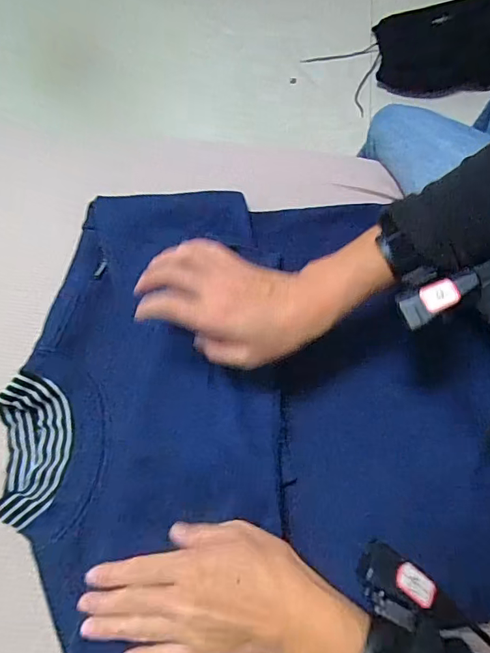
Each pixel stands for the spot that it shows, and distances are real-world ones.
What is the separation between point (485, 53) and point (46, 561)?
1457 mm

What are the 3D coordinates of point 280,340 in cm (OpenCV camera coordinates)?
(3.1, 1.0, 38.5)

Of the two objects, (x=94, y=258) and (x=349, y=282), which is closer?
(x=349, y=282)

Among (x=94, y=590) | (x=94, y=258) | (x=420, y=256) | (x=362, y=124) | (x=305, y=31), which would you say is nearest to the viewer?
(x=420, y=256)

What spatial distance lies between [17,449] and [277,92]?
111.1 cm

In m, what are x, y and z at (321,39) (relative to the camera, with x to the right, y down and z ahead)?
(0.250, -0.946, 1.373)

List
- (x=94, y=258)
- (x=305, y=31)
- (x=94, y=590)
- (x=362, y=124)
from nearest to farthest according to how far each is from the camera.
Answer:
(x=94, y=590) < (x=94, y=258) < (x=362, y=124) < (x=305, y=31)

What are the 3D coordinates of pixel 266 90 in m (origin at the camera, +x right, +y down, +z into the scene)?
(0.061, -0.669, 1.219)

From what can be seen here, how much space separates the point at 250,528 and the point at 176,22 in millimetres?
1398

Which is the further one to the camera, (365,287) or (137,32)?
(137,32)

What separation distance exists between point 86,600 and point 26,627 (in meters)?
0.137

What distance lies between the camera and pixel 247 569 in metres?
0.363

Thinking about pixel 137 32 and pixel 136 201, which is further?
pixel 137 32

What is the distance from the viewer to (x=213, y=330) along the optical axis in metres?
0.386

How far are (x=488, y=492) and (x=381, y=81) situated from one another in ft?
3.715

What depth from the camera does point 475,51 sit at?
3.722ft

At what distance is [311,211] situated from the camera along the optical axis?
0.515m

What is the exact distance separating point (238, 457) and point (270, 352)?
0.409 feet

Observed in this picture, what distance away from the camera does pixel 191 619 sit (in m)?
0.366

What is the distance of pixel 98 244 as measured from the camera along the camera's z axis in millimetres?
515

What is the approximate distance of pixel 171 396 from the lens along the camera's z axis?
483mm

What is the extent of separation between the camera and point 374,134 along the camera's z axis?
0.568 m

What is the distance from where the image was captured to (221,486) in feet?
1.486
